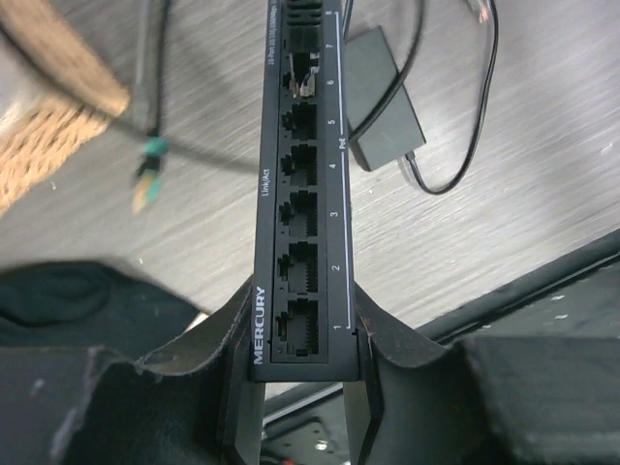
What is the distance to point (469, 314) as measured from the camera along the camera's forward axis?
44.0cm

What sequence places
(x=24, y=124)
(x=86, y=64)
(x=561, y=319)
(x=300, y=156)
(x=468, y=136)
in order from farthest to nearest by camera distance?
(x=561, y=319) → (x=468, y=136) → (x=86, y=64) → (x=24, y=124) → (x=300, y=156)

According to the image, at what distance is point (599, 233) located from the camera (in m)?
0.417

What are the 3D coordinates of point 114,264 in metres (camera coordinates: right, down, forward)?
(-0.196, 0.030, 0.379)

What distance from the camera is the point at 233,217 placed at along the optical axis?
1.225 feet

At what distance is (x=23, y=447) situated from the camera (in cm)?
2.9

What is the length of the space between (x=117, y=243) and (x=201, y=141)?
132 millimetres

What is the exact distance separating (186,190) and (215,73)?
0.109 metres

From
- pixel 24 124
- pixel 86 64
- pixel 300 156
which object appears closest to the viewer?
pixel 300 156

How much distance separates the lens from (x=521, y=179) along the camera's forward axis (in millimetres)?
388

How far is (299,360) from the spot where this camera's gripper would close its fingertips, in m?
0.059

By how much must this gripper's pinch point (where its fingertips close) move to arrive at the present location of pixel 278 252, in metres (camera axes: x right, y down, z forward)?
(-0.005, -0.013, -0.046)

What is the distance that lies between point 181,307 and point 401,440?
0.395 m

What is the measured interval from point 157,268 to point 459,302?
1.082ft

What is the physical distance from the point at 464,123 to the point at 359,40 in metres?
0.132

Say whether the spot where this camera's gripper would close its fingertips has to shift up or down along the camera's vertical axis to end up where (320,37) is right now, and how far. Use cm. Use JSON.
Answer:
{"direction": "up", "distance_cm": 8.4}

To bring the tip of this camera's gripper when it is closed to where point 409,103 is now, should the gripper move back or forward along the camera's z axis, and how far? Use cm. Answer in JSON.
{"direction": "forward", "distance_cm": 17.5}

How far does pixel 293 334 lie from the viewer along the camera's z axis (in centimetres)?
9.6

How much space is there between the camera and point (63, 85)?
28.8 cm

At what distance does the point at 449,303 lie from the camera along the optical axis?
16.86 inches

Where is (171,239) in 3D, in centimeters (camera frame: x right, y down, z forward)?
(-13.7, 0.5, 37.5)

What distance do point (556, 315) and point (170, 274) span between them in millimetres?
442

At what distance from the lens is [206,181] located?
360mm

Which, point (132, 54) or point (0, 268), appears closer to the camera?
point (132, 54)

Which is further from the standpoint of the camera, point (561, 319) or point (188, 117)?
point (561, 319)

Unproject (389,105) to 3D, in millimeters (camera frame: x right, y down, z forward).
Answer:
(67, -110, 321)

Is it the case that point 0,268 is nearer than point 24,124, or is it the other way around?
point 24,124
